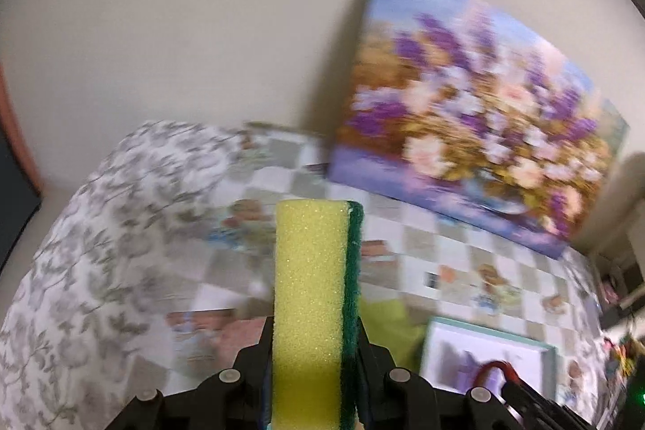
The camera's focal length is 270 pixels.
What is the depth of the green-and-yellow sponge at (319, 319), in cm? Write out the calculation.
Actual size ~ 2.9 cm
Edge pixels: (274, 317), (357, 321)
Size in the image = sqrt((357 - 274)**2 + (321 - 317)**2) = 83 px
Distance = focal length * actual size / size in the image = 270 * 2.9 / 83 = 9.4 cm
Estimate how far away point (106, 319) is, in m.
0.291
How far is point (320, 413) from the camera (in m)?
0.088
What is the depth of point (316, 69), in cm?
41.1
